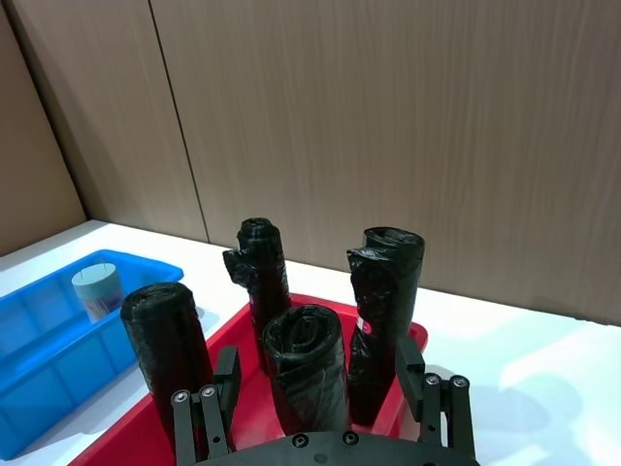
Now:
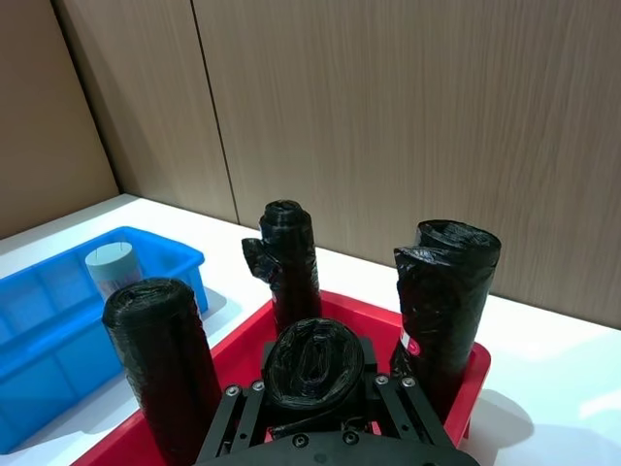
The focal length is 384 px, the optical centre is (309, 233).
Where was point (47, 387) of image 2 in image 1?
[47, 395]
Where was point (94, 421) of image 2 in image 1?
[93, 424]
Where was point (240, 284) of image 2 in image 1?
[216, 296]
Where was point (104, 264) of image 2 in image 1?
[90, 283]
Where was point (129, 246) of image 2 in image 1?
[112, 266]
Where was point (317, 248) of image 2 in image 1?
[285, 258]
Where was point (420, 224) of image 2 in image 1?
[365, 231]
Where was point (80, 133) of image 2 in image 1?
[46, 162]
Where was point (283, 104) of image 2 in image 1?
[247, 133]
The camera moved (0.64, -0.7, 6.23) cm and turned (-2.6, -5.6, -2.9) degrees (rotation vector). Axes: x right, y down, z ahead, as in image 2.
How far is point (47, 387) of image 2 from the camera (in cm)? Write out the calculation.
Same point in image 1: (47, 395)
Lens distortion: small
Corrected for the turn = (47, 395) rotated by (2.6, 5.6, 2.9) degrees = (96, 355)
Disparity in x = 96 - 47 = 49 px
Pixels from centre = 96 - 309 = -213 px
Depth = (focal length · move right - pixels from centre · move ahead) / disparity = (384 · 0.64 - (-213) · 6.23) / 49 = (245.76 - (-1326.99)) / 49 = 1572.75 / 49 = 32.1 cm
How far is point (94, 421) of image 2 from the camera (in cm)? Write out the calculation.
Same point in image 1: (93, 424)
Lens distortion: small
Corrected for the turn = (93, 424) rotated by (2.6, 5.6, 2.9) degrees = (135, 385)
Disparity in x = 135 - 94 = 41 px
Pixels from centre = 135 - 309 = -174 px
Depth = (focal length · move right - pixels from centre · move ahead) / disparity = (384 · 0.64 - (-174) · 6.23) / 41 = (245.76 - (-1084.02)) / 41 = 1329.78 / 41 = 32.4 cm
